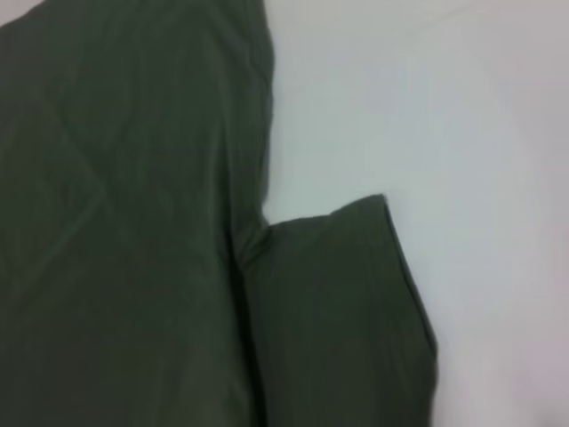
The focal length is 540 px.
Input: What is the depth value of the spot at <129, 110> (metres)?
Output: 0.467 metres
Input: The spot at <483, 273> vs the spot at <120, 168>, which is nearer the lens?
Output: the spot at <483, 273>
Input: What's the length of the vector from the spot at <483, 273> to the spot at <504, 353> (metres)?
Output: 0.040 metres
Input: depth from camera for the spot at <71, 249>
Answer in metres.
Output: 0.424 metres
